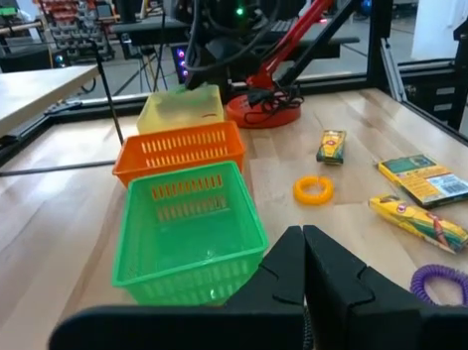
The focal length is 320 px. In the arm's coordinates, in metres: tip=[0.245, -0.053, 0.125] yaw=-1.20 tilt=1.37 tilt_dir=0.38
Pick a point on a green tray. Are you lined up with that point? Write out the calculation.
Green tray: pixel (187, 233)
Going straight down, the gripper lands: below the picture
Error right in the picture ≈ -0.113 m
Error up in the picture ≈ 0.181 m
Picture right, in the arm's axes = (cos(yaw), sin(yaw)) = (cos(-1.20), sin(-1.20)) = (0.362, -0.932)
Picture up, in the arm's axes = (-sin(yaw), cos(yaw)) = (0.932, 0.362)
Move = error right × picture right + error up × picture up = -0.113 × (0.362, -0.932) + 0.181 × (0.932, 0.362) = (0.128, 0.171) m
New position = tip + move = (0.245, -0.053) + (0.128, 0.171) = (0.373, 0.118) m
Distance to move = √(0.128² + 0.171²) = 0.214 m
Lined up (within 0.02 m)? 0.214 ≥ 0.02, so no
